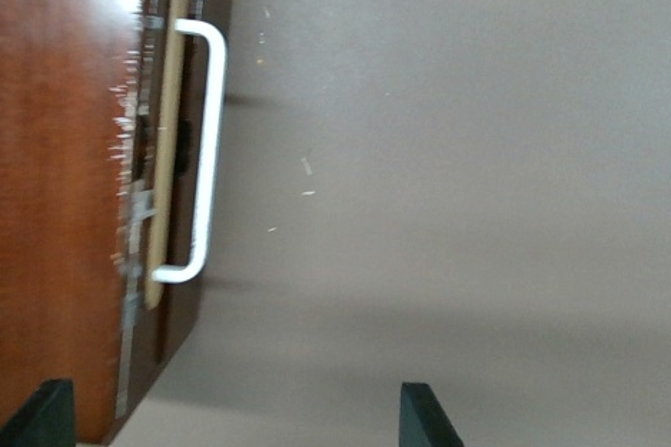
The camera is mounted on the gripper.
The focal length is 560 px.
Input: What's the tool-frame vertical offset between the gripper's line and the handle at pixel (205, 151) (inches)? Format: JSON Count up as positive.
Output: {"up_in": 2.6}
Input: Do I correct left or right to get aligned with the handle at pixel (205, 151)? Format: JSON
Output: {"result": "left"}
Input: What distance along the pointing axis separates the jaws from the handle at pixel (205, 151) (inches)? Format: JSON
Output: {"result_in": 7.3}
